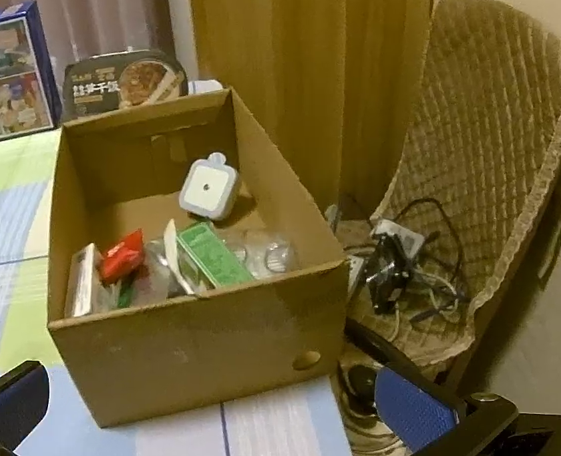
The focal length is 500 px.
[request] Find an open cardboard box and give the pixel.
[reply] (x=188, y=352)
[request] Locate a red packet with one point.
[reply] (x=124, y=252)
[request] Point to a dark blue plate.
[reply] can't see any dark blue plate
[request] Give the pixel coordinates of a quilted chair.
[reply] (x=501, y=159)
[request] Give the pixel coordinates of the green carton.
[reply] (x=218, y=256)
